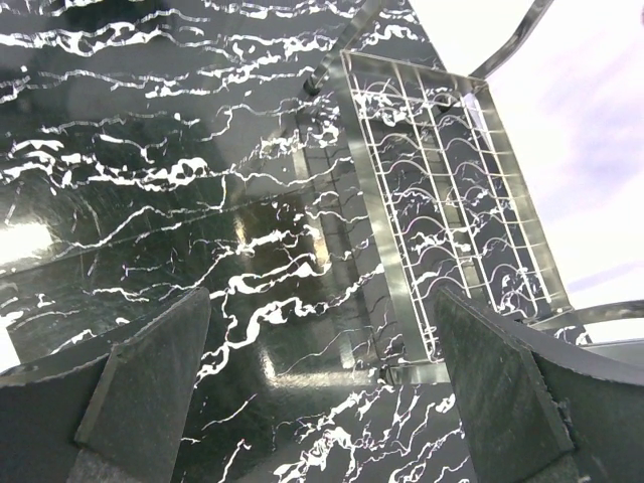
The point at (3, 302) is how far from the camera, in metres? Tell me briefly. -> The camera sees the point at (3, 302) at a depth of 0.294 m.
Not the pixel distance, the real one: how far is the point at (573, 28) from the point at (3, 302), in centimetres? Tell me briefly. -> Measured in 3D, the distance from the point at (573, 28) to the point at (3, 302) is 72.9 cm.
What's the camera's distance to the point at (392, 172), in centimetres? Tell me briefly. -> The point at (392, 172) is at a depth of 54.9 cm.
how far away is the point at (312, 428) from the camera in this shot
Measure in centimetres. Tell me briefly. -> Measured from the camera, the point at (312, 428) is 38.2 cm away.
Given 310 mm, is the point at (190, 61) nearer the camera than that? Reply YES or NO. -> NO.
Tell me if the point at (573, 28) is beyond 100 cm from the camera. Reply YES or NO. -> NO.
